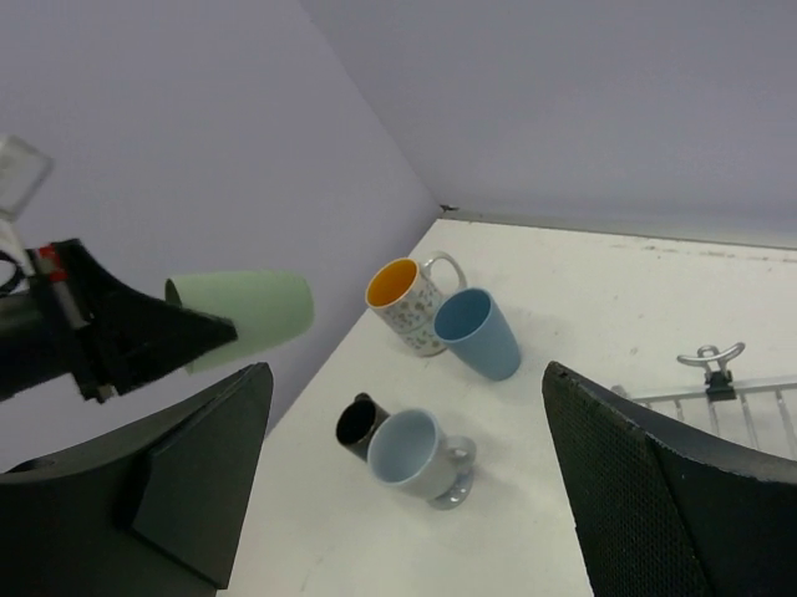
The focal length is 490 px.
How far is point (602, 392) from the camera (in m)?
0.113
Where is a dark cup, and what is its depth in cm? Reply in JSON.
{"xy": [364, 416], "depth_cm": 58.9}
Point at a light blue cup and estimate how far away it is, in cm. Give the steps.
Location: (466, 311)
Opposite edges: (448, 298), (514, 371)
Size in pixels = sqrt((514 - 448)^2 + (371 - 298)^2) = 98 px
Physical size: about 11.8 cm
Depth = focal length * physical size / size in pixels = 490 * 11.8 / 98 = 59.0 cm
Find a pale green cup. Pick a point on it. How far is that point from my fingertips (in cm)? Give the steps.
Where the fingertips would meet: pixel (403, 365), depth: about 14.9 cm
Pale green cup: pixel (267, 304), depth: about 37.3 cm
Forward = object depth - fingertip depth = 37.3 - 14.9 = 22.4 cm
Right of the fingertips: about -10.6 cm
Down from the fingertips: about -1.9 cm
Total distance = sqrt(forward^2 + right^2 + down^2) = sqrt(22.4^2 + (-10.6)^2 + (-1.9)^2) = 24.9 cm
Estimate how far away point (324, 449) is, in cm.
70.0
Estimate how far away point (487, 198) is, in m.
0.842
